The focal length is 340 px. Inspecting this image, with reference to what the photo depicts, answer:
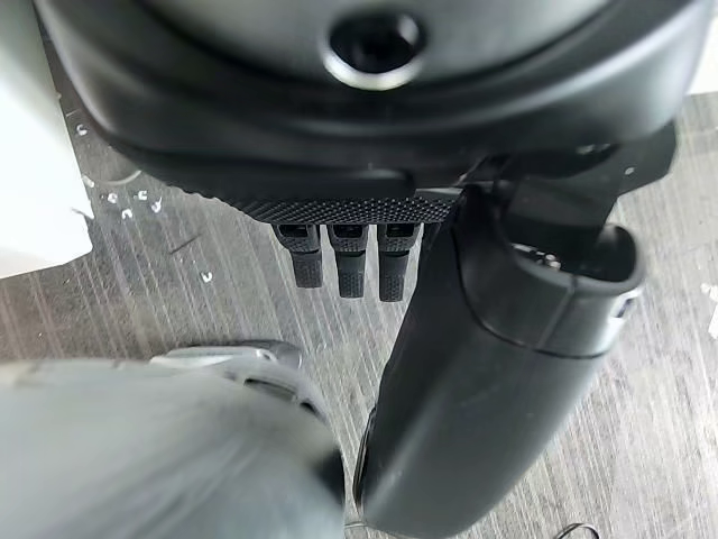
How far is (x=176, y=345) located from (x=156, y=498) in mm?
500

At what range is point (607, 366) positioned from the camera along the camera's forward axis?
698 millimetres

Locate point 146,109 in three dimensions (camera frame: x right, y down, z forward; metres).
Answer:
(-0.028, -0.021, 0.041)

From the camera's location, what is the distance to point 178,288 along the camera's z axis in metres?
0.533

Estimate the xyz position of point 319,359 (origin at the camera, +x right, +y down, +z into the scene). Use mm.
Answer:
(-96, 131, 578)

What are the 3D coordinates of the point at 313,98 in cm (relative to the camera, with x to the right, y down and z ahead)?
(-0.7, -2.1, 3.9)

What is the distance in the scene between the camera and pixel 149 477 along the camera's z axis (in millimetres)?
102

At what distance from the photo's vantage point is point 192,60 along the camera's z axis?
38 mm

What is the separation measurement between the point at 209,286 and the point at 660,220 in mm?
933

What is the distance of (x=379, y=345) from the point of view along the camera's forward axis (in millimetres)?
601

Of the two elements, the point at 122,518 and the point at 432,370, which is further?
the point at 122,518

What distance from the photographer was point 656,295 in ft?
2.436

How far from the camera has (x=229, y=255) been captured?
54.8 cm

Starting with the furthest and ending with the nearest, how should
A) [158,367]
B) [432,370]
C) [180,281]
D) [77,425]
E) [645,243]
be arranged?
[645,243], [180,281], [158,367], [77,425], [432,370]

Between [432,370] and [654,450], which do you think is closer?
[432,370]

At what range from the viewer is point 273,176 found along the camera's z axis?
0.153ft

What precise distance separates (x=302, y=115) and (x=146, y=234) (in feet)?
1.953

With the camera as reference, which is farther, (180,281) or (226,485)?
(180,281)

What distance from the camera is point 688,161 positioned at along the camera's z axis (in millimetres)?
781

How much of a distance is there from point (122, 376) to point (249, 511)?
0.057 meters

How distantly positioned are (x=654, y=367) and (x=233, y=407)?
0.907 meters

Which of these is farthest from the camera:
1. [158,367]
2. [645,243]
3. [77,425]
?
[645,243]

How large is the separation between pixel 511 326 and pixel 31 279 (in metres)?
0.687
